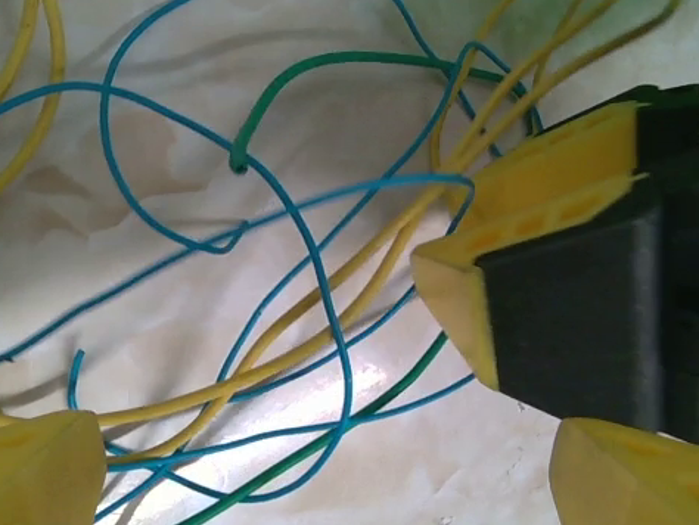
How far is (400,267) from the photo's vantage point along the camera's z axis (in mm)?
199

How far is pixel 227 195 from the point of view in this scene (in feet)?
0.54

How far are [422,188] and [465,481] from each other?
0.11 meters

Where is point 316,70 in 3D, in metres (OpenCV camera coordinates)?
(-0.010, -0.060, 0.177)

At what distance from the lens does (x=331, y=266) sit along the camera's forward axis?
185 millimetres

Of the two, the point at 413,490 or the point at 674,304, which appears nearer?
the point at 674,304

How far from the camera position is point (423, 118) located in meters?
0.20

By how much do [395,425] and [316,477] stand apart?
33 mm

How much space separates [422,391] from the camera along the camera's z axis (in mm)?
208

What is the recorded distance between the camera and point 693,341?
120 mm

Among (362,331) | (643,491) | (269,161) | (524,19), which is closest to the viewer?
(643,491)

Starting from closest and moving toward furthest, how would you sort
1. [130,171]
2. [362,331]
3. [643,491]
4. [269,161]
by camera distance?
[643,491] → [130,171] → [269,161] → [362,331]

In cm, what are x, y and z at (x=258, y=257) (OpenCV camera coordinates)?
(-2.7, -0.2, 17.1)

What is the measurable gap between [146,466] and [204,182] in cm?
7.8

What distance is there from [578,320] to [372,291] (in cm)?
7.8

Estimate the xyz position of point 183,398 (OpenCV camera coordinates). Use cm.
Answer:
(-4.5, 3.7, 15.6)

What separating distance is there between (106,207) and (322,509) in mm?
116

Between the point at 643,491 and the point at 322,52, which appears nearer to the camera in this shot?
the point at 643,491

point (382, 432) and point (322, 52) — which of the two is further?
point (382, 432)

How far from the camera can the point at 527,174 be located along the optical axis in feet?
0.58

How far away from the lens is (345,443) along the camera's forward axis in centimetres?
19.2

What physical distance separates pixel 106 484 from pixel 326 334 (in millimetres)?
73

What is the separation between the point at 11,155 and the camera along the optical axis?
135 mm
